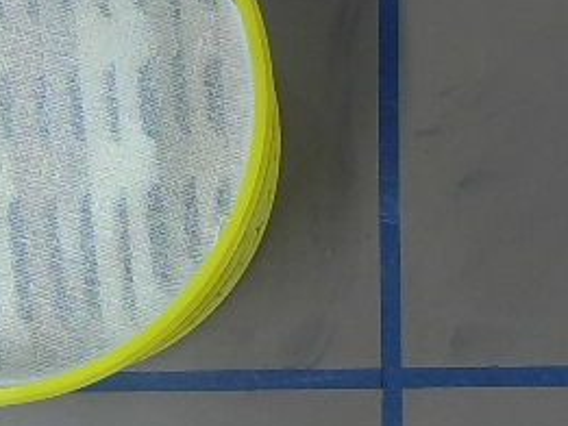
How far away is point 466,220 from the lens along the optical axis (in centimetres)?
49.1

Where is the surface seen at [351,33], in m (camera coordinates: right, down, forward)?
(0.033, -0.086, 0.498)

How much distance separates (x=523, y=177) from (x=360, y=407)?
0.138 m

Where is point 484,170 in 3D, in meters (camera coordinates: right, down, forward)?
(0.097, -0.020, 0.492)

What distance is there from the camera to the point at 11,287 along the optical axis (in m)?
0.419

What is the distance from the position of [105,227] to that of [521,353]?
21.1cm

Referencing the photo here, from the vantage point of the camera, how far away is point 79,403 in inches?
19.24

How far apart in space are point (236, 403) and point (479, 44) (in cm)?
21.1

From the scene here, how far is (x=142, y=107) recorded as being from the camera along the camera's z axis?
0.418 meters

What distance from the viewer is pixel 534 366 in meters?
0.485

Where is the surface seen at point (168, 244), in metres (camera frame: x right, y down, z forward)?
(-0.047, 0.013, 0.414)

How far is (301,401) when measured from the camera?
1.595 ft

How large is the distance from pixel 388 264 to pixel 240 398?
3.86 inches

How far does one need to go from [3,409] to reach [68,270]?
0.112 meters

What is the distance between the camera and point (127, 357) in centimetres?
36.4

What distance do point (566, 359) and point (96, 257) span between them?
0.232 m

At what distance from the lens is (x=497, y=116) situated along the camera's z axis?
1.619 feet

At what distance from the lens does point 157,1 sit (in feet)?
1.354
